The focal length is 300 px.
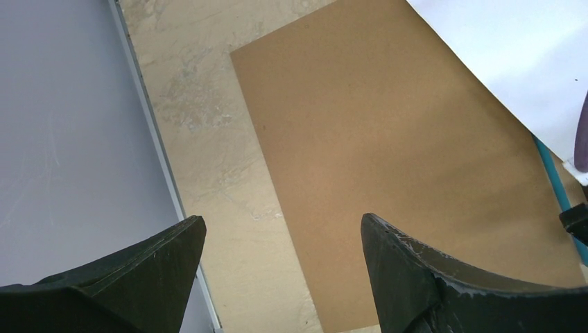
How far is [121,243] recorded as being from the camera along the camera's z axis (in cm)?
38.9

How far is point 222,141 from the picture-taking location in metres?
0.425

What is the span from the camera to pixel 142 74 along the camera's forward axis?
45.6cm

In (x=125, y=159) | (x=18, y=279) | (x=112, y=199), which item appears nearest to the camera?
(x=18, y=279)

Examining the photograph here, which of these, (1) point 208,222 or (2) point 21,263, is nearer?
(2) point 21,263

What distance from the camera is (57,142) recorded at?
0.350 m

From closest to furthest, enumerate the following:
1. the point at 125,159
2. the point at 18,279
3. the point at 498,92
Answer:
1. the point at 18,279
2. the point at 498,92
3. the point at 125,159

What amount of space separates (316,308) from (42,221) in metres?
0.335

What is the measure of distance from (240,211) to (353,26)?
0.287 m

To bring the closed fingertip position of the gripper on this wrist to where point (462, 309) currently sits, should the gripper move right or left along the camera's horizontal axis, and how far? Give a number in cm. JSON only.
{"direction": "right", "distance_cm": 4.1}

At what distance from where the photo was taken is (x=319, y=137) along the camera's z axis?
38.8 cm

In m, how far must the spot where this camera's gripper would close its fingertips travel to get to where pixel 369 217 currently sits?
0.042

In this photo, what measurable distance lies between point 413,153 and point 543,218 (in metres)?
0.155

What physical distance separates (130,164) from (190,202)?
4.19 inches

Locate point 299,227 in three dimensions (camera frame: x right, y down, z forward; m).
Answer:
(0.001, 0.078, 0.401)

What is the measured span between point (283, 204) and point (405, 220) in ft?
0.515

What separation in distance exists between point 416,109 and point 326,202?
159 mm

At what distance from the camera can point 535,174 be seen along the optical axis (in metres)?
0.326

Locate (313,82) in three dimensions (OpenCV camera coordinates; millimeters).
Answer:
(19, -112, 386)

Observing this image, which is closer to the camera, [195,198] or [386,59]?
[386,59]

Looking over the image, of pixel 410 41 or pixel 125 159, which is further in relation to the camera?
pixel 125 159

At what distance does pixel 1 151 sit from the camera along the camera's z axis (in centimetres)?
29.6

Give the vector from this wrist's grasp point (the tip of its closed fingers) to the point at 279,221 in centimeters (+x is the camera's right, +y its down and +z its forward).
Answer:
(-1.9, 4.7, 26.2)

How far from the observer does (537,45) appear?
322 mm

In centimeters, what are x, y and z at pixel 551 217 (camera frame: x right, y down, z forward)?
(27.9, 5.3, 32.4)

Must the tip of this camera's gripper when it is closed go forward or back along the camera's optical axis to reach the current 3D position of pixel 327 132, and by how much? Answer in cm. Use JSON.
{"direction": "forward", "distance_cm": 23.7}

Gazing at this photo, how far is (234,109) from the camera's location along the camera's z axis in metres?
0.418
